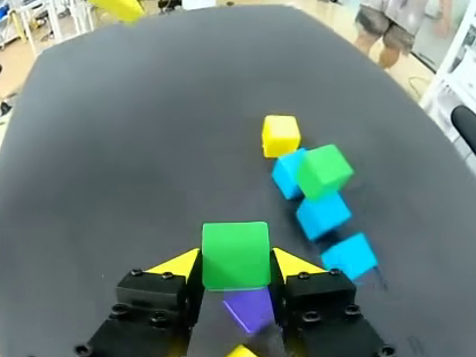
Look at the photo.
Grasp planning: width of the green cube seen at [235, 255]?
Answer: About 0.028 m
how far between the purple cube seen at [249, 308] and the green cube seen at [235, 255]
Answer: About 0.063 m
